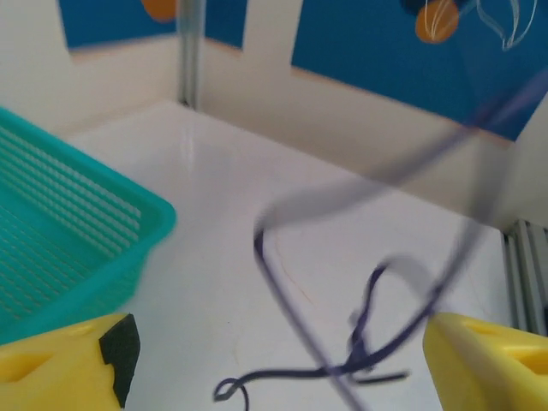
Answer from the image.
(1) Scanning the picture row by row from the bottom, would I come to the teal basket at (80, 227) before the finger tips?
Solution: No.
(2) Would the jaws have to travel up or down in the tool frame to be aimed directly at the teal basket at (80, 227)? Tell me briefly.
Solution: It's down in the gripper's frame.
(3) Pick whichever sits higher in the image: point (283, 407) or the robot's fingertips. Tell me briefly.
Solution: In the image, the robot's fingertips appear higher than point (283, 407).
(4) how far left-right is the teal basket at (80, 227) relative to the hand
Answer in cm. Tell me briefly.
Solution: I'd say 21.8 cm left.
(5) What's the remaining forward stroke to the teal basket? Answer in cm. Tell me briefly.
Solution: 25.2 cm or so.
